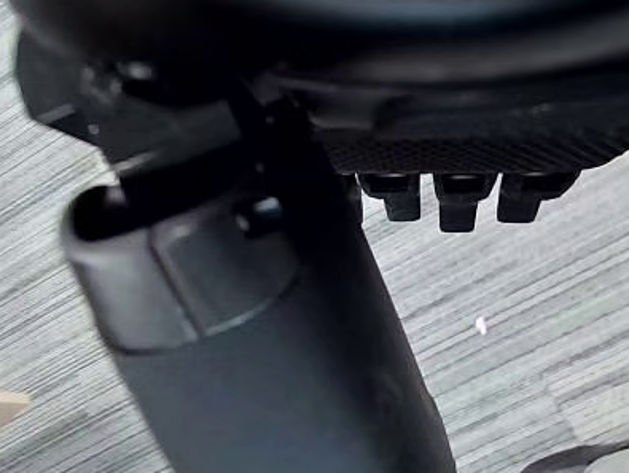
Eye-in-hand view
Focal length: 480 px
| the spot at pixel (137,443) depth estimate (millimeters) | 694 |
| the spot at pixel (319,297) depth estimate (millimeters) | 51 |
| the spot at pixel (575,333) depth estimate (millimeters) | 508 |
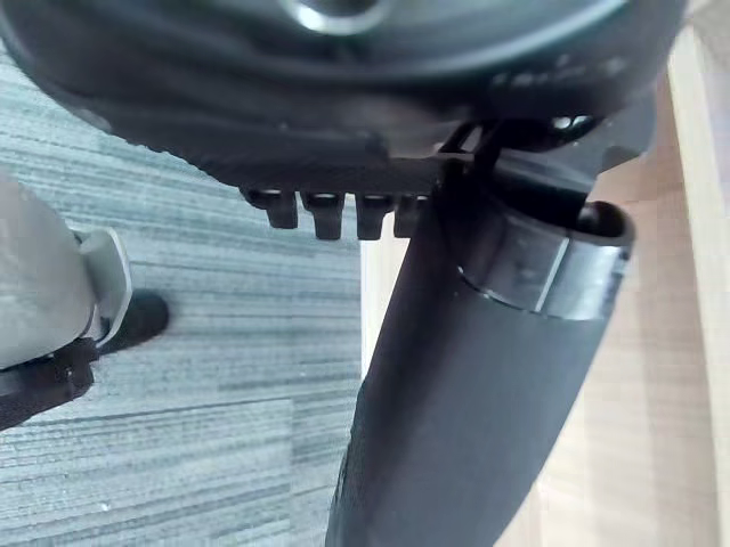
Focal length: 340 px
| the spot at pixel (156,237) depth estimate (millimeters) | 453 |
| the spot at pixel (17,284) depth estimate (millimeters) | 118 |
| the spot at pixel (102,165) depth estimate (millimeters) | 431 |
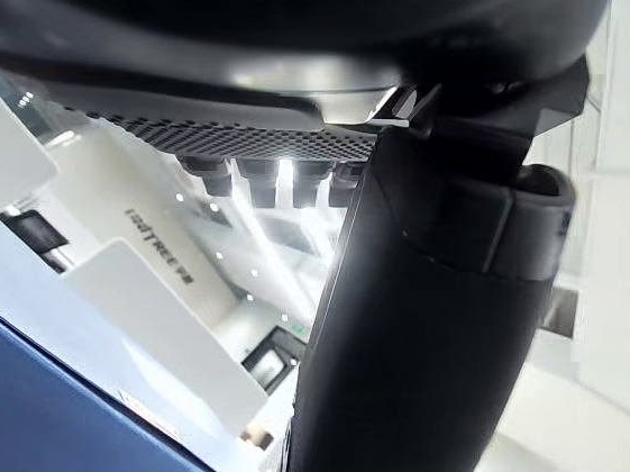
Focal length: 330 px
| the spot at pixel (394,242) depth estimate (millimeters) | 46 |
| the spot at pixel (476,406) depth estimate (millimeters) | 49 |
| the spot at pixel (355,246) depth estimate (millimeters) | 51 |
